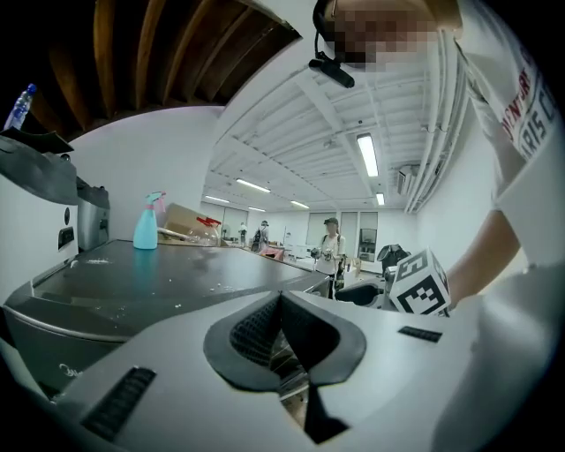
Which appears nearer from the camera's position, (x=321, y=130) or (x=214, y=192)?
(x=321, y=130)

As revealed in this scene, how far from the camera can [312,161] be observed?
8.989 ft

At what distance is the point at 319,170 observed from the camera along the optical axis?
3085 mm

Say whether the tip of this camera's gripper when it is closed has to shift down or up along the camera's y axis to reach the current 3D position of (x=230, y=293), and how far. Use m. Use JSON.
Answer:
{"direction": "down", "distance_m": 0.054}

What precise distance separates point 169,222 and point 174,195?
0.370 meters

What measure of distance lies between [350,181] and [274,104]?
2.772 meters

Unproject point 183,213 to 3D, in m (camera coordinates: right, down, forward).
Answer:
(-1.003, -0.135, 1.190)

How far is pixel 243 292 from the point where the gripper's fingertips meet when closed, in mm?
130

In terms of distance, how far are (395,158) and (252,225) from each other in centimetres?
491.4

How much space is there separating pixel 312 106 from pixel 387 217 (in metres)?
4.083

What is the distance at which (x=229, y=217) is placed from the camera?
488.0 cm

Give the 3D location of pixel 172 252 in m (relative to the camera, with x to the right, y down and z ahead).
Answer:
(-0.365, 0.087, 0.374)

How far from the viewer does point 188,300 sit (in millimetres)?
145

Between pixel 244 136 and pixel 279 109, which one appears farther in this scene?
pixel 244 136

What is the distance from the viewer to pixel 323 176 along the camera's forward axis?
10.841 feet

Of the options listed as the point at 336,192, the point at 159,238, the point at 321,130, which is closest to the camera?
the point at 159,238

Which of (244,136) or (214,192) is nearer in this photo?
(244,136)

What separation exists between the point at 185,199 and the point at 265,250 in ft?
7.889

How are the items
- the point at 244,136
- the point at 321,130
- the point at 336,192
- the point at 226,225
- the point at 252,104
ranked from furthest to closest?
the point at 226,225 > the point at 336,192 > the point at 244,136 > the point at 321,130 > the point at 252,104

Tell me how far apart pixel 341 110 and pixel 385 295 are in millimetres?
2075

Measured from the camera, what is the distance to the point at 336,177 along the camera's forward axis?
320.9 cm

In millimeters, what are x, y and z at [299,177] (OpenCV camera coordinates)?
(530, -1384, 3585)

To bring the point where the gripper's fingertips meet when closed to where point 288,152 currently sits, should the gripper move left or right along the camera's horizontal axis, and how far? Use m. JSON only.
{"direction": "right", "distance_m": 0.137}

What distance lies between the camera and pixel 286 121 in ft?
5.527

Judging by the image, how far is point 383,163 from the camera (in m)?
2.102

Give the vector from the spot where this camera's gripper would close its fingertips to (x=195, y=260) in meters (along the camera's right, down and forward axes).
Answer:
(-0.249, 0.045, 0.225)

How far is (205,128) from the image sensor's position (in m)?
1.298
